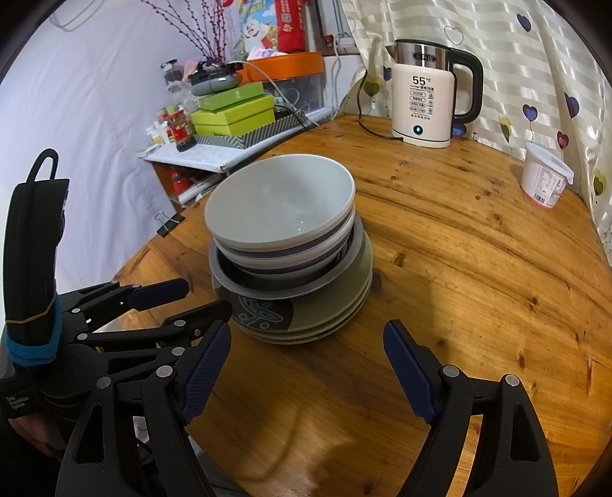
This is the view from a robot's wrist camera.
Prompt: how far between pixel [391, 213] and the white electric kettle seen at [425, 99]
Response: 28.9 centimetres

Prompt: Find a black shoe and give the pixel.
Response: I can't find the black shoe in this picture.

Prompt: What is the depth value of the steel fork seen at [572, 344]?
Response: I don't see a steel fork.

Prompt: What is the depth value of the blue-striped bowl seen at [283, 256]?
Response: 13.9 centimetres

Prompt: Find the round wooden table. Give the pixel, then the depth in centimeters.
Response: [478, 268], 20.6 centimetres

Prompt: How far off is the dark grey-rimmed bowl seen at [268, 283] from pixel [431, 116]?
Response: 45.4 centimetres

